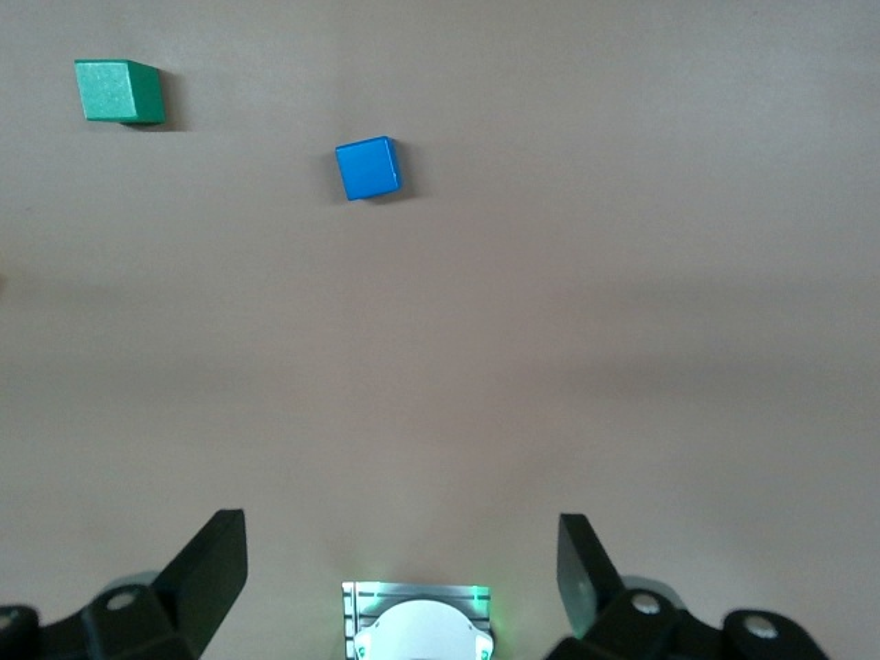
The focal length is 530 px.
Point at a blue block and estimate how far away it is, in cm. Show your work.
Pixel: (367, 164)
Opposite edges: (342, 174), (396, 161)
Size in the image = sqrt((396 - 342)**2 + (174 - 161)**2) = 56 px
True size ~ 5.3 cm
Distance = focal length * true size / size in the image = 530 * 5.3 / 56 = 50.2 cm
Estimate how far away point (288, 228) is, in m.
0.557
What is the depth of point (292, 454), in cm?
63.9
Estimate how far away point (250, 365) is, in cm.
60.5
